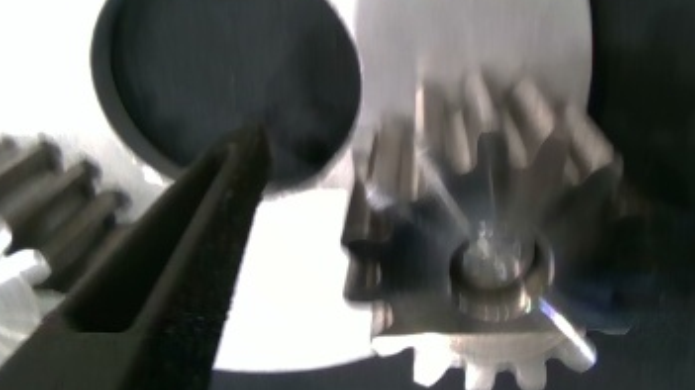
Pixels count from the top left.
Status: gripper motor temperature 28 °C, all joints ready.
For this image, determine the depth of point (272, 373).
16.9 cm.
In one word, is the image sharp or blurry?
Blurry
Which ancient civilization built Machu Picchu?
Machu Picchu was built by the Inca.
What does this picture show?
It is a blurry close-up of metal gears and a dark round disc on a pale surface, with a dark gripper-like part reaching in from the lower left.
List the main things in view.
Metal gears, a dark round disc, a dark angled part, a pale surface
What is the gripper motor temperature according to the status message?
28 °C
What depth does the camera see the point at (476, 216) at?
9.8 cm.
